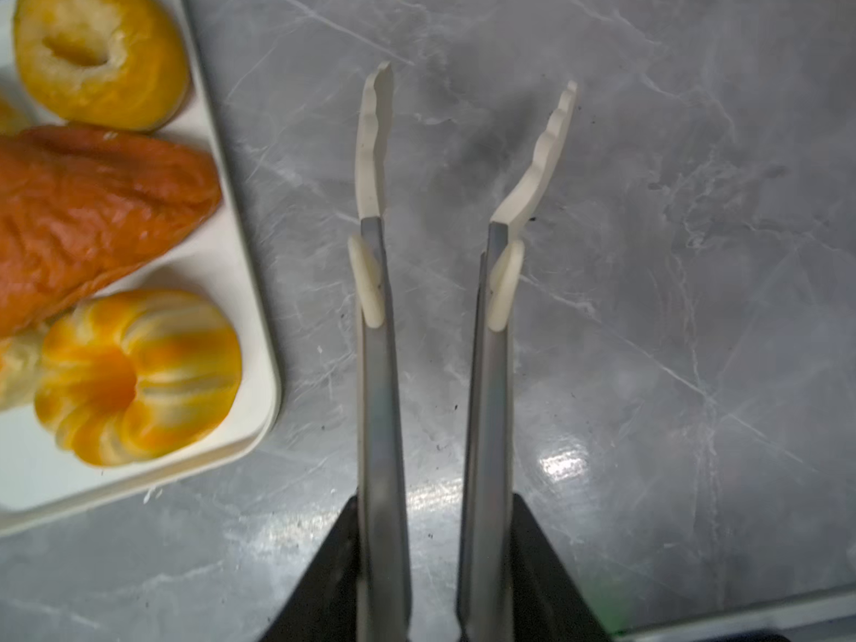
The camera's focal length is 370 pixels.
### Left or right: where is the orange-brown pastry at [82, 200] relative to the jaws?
left

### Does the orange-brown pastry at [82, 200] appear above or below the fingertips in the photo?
above

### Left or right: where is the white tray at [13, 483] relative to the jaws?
left

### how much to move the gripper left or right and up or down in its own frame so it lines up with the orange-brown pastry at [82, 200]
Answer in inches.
6.5 to the left and 2.0 up

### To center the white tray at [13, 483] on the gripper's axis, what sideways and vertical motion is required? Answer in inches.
10.3 to the left and 4.4 down

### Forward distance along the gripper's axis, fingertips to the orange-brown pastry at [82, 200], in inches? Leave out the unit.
4.6

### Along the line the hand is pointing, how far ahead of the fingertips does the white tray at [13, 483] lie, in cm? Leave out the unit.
10.0

